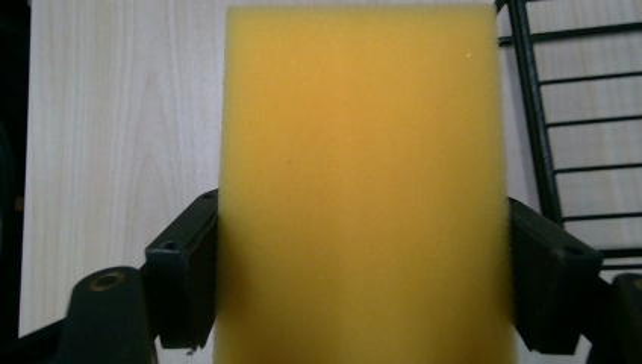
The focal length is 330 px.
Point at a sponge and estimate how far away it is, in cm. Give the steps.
Position in the image: (364, 276)
Edge pixels: (220, 184), (503, 184)
Span in the image = 503 − 220 = 283 px
True span ≈ 6.1 cm
Depth = focal length × true span ÷ span in the image = 330 × 6.1 ÷ 283 = 7.1 cm
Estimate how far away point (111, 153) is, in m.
0.172
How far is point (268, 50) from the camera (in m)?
0.072
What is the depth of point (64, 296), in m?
0.163
